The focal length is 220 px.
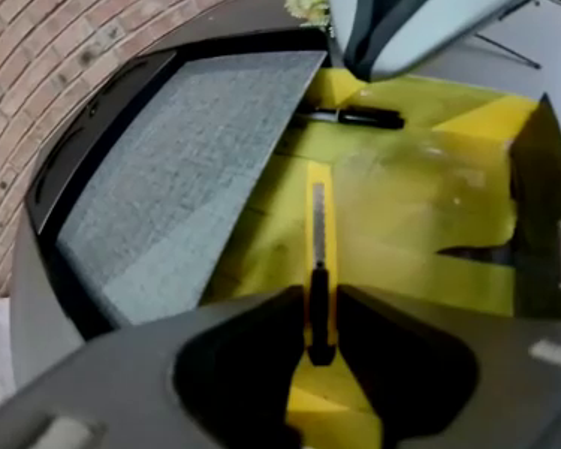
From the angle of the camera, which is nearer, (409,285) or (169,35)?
(409,285)

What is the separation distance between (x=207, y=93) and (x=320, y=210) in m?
0.113

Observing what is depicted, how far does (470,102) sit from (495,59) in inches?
5.96

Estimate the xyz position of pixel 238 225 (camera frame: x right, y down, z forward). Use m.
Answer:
(-0.029, 0.001, 0.159)

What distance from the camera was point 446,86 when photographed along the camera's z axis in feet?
0.328

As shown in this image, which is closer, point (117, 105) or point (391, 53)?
point (391, 53)

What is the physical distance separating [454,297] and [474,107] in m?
0.119

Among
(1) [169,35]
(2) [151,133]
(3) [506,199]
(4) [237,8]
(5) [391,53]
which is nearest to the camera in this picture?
(5) [391,53]

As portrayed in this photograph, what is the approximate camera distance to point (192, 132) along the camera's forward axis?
12.8 centimetres

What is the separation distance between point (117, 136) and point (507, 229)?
0.927ft

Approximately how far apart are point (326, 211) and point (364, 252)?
32 millimetres

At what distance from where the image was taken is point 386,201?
0.435 ft

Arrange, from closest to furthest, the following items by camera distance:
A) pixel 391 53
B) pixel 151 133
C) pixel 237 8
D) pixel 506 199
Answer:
pixel 391 53 → pixel 506 199 → pixel 151 133 → pixel 237 8

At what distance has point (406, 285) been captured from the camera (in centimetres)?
11.4

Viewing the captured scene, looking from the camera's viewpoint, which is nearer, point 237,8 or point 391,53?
point 391,53

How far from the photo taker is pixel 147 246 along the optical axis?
0.350 ft

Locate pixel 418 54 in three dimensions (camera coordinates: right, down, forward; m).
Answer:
(0.046, -0.056, 0.054)

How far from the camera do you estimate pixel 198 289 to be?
0.090 metres

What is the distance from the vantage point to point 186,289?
92 millimetres

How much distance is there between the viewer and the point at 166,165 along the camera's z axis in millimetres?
124

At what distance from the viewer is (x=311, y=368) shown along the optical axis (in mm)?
128

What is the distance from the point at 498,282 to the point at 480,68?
0.212 metres

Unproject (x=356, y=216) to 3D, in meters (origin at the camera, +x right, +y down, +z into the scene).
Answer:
(0.047, -0.004, 0.136)
